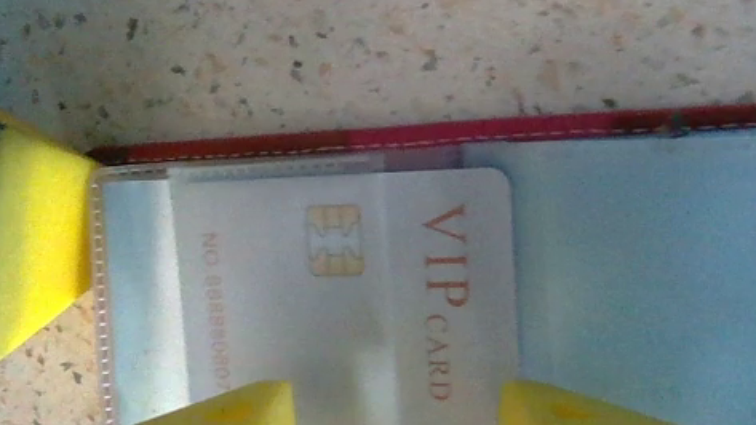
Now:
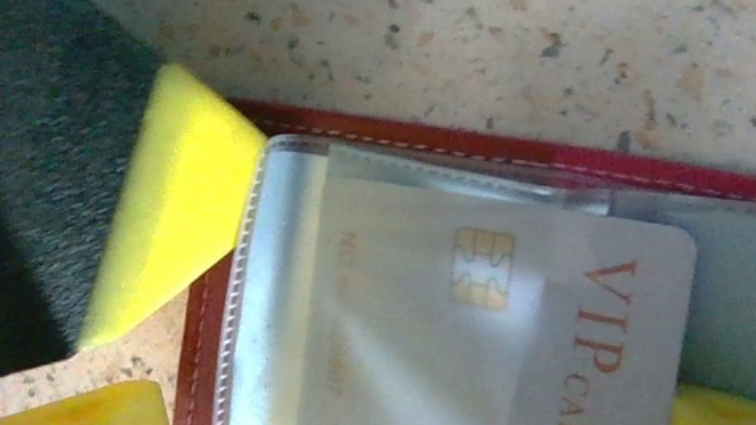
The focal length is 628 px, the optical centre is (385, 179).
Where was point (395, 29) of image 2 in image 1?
[298, 64]
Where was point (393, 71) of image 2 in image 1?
[302, 100]
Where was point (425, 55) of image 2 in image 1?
[326, 83]
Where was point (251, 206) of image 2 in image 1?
moved
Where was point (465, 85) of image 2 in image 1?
[363, 104]
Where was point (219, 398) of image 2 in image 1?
moved
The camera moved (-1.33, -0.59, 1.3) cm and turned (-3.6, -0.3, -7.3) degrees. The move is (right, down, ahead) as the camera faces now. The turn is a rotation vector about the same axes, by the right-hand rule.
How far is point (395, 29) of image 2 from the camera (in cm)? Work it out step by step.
Match in image 1: (298, 64)
Lens distortion: small
With the camera's turn undone = (298, 64) rotated by (3.6, 0.3, 7.3) degrees = (318, 13)
Shift in x = 318 - 395 = -77 px
Pixels from centre = 318 - 385 = -67 px
Depth = (focal length × move right - pixels from centre × move ahead) / shift = (628 × (-1.33) - (-67) × 1.3) / (-77) = (-835.24 - (-87.1)) / (-77) = -748.14 / (-77) = 9.7 cm
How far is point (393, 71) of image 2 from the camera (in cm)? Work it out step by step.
Match in image 1: (302, 100)
Lens distortion: small
With the camera's turn undone = (302, 100) rotated by (3.6, 0.3, 7.3) degrees = (318, 50)
Shift in x = 318 - 393 = -75 px
Pixels from centre = 318 - 385 = -67 px
Depth = (focal length × move right - pixels from centre × move ahead) / shift = (628 × (-1.33) - (-67) × 1.3) / (-75) = (-835.24 - (-87.1)) / (-75) = -748.14 / (-75) = 10.0 cm
